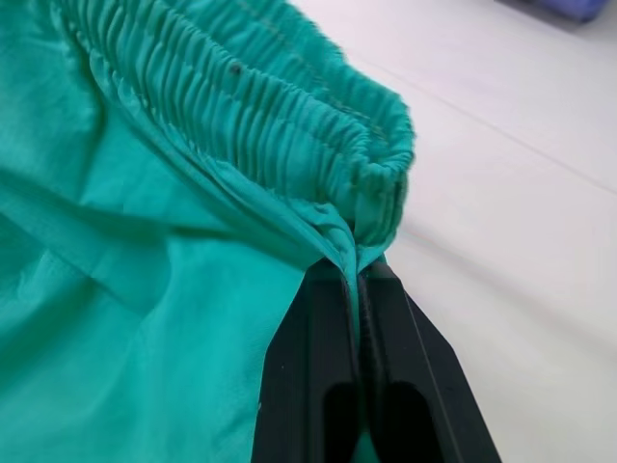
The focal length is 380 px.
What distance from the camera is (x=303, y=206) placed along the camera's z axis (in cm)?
9.2

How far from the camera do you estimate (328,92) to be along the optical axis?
0.091 metres

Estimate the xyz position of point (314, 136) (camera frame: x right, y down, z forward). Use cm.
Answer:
(0.2, -2.2, 8.9)

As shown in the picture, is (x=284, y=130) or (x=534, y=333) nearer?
(x=284, y=130)

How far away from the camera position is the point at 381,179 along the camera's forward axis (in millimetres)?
78

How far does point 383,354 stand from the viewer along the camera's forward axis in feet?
0.211

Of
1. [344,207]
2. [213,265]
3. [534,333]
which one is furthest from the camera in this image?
[534,333]

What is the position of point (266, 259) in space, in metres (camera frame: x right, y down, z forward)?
(-0.011, 0.008, 0.111)

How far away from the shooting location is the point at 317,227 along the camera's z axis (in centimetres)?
8.7

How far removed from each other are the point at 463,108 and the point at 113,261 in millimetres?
255

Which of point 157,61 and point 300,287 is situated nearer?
point 300,287

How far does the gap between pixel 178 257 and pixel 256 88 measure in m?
0.058

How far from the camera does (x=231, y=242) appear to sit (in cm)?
11.7

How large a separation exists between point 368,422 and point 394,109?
64 millimetres

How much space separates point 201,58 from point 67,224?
0.235ft

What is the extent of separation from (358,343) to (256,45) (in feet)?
0.249

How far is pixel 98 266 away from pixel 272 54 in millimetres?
88

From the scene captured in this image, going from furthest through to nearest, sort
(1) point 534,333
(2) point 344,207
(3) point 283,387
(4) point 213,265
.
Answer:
(1) point 534,333 > (4) point 213,265 > (2) point 344,207 > (3) point 283,387

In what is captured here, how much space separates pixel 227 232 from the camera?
0.381 ft

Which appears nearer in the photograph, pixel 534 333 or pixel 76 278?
pixel 76 278

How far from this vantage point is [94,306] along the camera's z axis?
0.126m

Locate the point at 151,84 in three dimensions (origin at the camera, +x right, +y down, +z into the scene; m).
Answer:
(-0.043, -0.042, 0.106)

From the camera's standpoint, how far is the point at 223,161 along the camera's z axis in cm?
10.3
